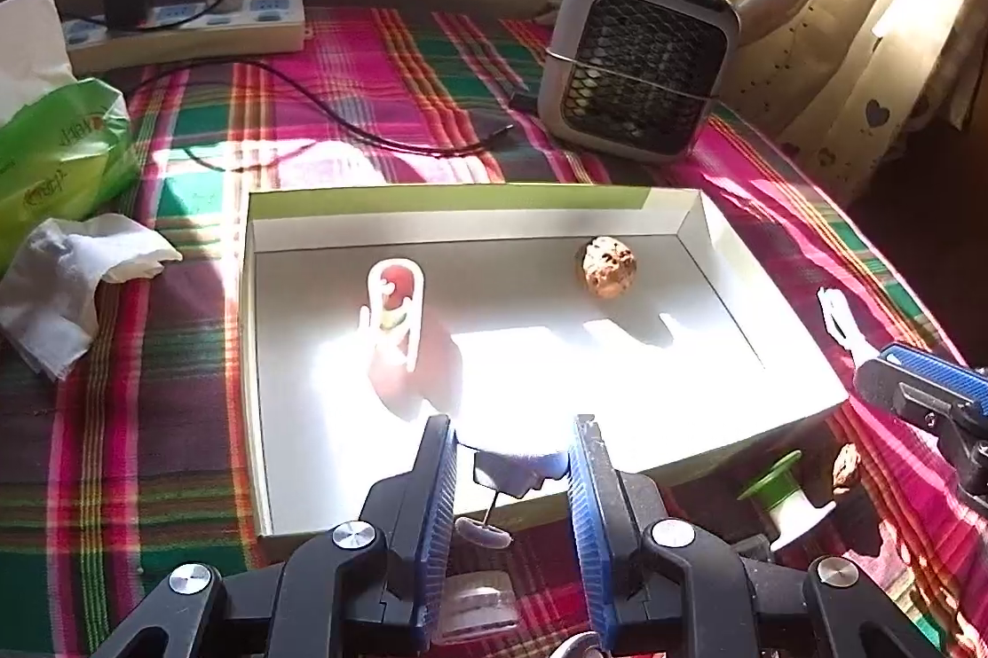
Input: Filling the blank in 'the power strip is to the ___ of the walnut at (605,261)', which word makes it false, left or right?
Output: right
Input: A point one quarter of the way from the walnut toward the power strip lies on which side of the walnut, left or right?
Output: left
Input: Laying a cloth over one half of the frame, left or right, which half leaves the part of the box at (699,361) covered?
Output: right
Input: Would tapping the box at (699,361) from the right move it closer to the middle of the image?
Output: yes
